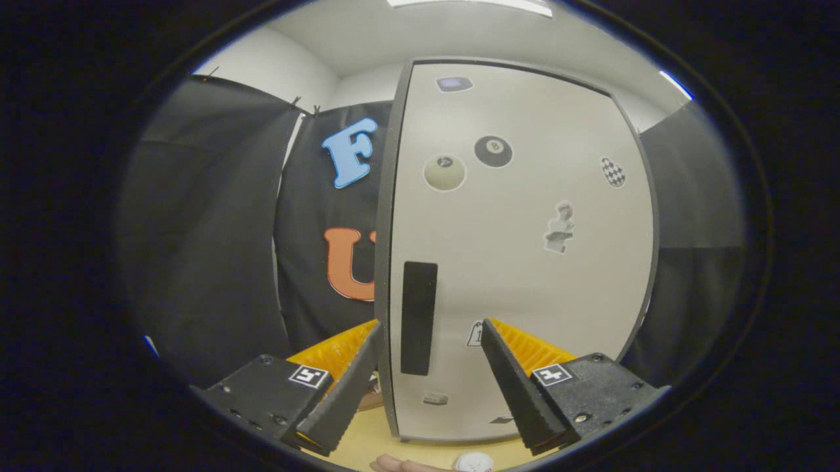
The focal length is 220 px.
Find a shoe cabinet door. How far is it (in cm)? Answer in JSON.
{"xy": [525, 262], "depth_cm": 21.2}
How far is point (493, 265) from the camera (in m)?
0.218
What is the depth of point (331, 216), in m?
0.888
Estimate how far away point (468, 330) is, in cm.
22.2
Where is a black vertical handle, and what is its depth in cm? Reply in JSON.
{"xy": [419, 318], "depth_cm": 22.9}
